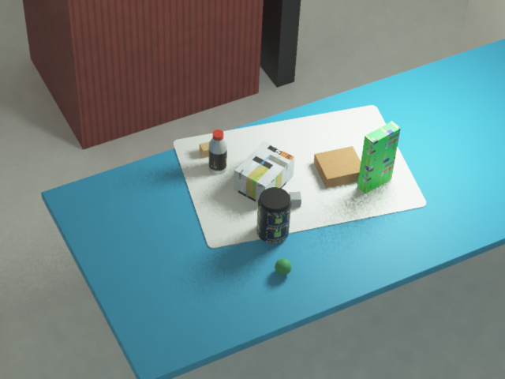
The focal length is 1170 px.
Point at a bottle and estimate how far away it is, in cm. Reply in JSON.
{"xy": [218, 153], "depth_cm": 312.4}
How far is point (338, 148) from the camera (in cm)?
321.7
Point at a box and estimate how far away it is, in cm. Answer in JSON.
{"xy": [338, 166], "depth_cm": 317.2}
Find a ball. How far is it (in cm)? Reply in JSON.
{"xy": [282, 267], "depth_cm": 292.7}
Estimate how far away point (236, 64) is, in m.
4.302
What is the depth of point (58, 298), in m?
3.772
